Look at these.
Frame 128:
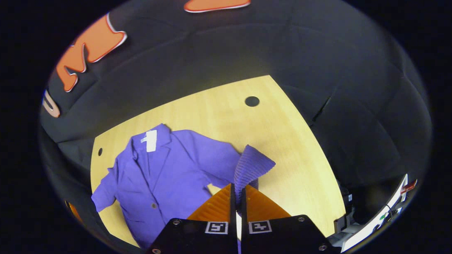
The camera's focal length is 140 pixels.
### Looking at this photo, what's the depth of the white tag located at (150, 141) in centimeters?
44.3 cm

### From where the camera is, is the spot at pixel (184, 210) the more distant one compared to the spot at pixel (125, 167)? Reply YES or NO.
NO

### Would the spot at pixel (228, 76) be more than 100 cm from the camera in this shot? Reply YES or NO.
NO

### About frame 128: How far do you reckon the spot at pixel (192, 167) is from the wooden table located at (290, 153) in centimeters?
28.5 cm

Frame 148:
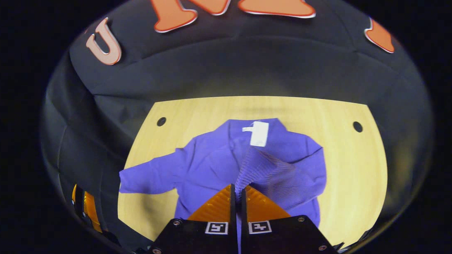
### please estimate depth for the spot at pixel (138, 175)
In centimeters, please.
40.7 cm

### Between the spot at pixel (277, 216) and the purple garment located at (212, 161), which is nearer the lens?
The spot at pixel (277, 216)

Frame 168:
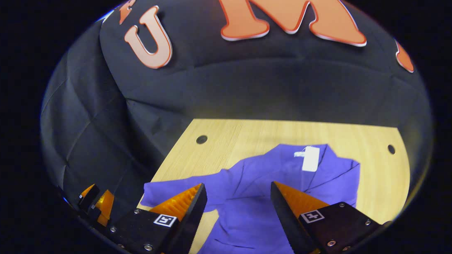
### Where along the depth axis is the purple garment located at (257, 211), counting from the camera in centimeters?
25.6 cm

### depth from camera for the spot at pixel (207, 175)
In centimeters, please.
40.8 cm

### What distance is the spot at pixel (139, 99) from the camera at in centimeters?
66.8 cm

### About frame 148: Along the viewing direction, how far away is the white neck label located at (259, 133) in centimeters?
42.0 cm

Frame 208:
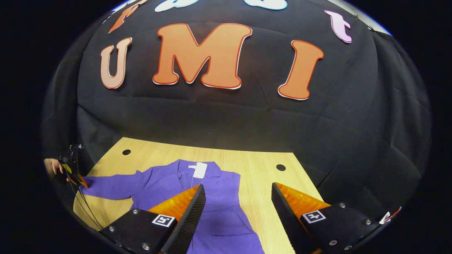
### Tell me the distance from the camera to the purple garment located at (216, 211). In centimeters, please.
34.2 cm

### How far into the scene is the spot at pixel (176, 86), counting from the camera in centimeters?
48.0 cm

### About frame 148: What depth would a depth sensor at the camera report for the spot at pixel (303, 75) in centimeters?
33.9 cm

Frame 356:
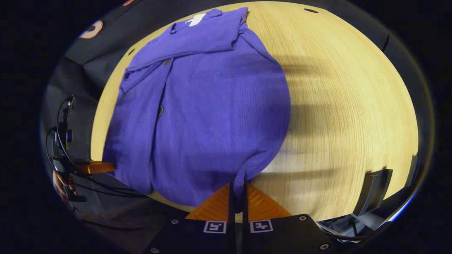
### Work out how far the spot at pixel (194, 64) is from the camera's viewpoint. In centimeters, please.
19.7 cm

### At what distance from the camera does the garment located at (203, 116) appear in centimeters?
16.4 cm

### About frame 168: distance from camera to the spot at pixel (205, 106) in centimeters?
57.8 cm

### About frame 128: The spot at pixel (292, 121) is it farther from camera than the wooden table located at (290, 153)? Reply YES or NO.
YES

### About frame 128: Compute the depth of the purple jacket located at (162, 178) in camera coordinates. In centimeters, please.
34.4 cm

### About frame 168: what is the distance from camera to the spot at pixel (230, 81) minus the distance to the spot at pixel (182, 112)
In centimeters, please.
-28.3 cm

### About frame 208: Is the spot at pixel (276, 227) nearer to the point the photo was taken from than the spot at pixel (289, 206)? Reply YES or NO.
NO

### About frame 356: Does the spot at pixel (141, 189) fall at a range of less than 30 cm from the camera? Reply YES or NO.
YES

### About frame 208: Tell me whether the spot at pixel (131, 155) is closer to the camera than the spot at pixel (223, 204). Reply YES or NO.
NO

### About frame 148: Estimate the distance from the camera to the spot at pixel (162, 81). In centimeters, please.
46.5 cm

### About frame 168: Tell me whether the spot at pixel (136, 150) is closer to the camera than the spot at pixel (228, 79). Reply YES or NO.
NO

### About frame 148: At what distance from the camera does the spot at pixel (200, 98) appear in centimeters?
61.1 cm

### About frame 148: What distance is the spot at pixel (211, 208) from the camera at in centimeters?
8.8 cm

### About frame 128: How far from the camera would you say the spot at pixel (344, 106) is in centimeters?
49.6 cm

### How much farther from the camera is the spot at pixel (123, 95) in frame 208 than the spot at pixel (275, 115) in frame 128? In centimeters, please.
6.8 cm

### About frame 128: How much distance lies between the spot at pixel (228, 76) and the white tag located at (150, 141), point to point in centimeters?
40.9 cm

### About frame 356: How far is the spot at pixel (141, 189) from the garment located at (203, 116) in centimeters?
18.3 cm

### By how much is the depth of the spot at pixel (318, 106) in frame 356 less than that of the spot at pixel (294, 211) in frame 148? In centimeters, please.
11.2 cm

